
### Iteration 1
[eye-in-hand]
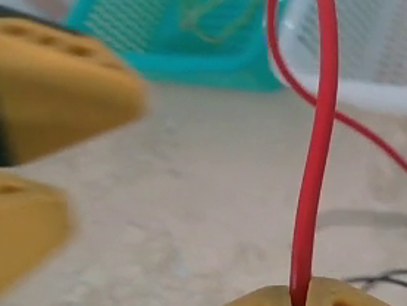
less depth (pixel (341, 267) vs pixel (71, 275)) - Pixel (341, 267)
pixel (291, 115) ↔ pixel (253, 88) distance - 5.0 centimeters
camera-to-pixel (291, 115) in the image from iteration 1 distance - 56.2 centimeters

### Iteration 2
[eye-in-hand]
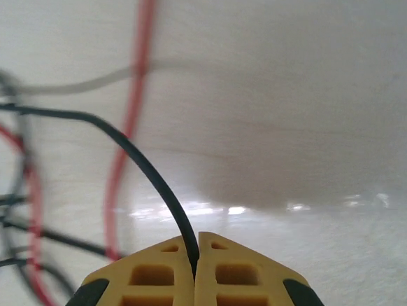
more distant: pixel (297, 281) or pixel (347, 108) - Pixel (347, 108)
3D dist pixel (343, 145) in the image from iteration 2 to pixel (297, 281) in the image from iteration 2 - 5.1 centimeters
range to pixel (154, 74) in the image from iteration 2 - 10.1 centimeters
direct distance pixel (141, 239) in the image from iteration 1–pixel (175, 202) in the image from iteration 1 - 4.8 centimeters
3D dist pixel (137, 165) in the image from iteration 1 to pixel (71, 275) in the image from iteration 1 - 12.7 centimeters
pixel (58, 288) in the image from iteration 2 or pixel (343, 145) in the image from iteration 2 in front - Pixel (343, 145) in the image from iteration 2
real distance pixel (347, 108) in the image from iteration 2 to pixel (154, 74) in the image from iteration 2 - 6.7 centimeters
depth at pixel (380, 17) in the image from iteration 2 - 8.0 centimeters
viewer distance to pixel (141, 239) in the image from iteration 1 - 59.3 centimeters
